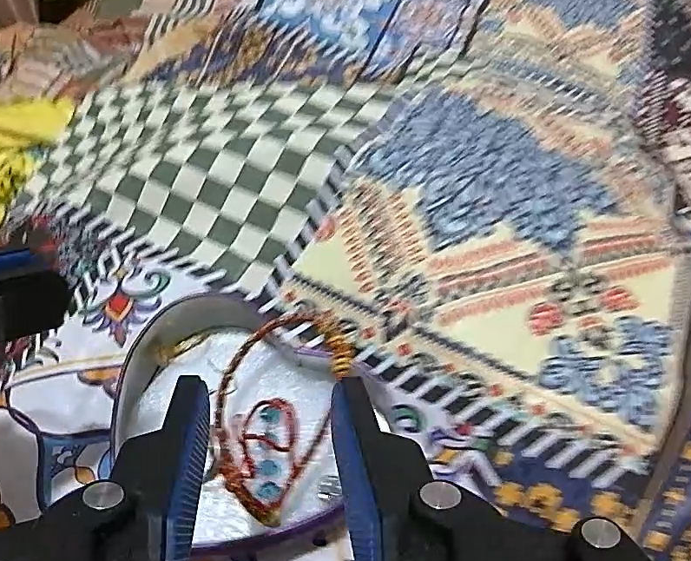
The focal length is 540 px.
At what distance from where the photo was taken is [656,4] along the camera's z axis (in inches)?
17.44

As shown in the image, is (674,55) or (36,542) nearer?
(36,542)

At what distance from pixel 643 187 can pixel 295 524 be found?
0.261m

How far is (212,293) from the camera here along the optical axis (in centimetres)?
20.1

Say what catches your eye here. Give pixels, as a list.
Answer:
- small gold ring (174,349)
- red-and-gold beaded cord bracelet (272,434)

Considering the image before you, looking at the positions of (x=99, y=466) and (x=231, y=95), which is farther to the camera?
(x=231, y=95)

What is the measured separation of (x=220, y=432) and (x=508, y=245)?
0.443 ft

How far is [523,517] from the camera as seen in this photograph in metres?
0.174

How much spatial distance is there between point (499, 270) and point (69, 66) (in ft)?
2.583

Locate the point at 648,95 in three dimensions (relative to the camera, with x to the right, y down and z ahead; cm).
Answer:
(28.8, -16.5, 42.2)

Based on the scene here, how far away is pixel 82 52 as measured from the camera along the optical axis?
768mm

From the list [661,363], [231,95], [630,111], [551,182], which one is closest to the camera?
[661,363]

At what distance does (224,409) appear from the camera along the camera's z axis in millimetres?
185

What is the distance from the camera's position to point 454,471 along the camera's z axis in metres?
0.188

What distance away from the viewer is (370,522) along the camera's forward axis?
0.259 feet

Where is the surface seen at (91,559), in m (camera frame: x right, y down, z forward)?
(-0.034, 0.040, 0.062)

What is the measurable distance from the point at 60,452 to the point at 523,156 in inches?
10.07

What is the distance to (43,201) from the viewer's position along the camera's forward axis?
28.2cm
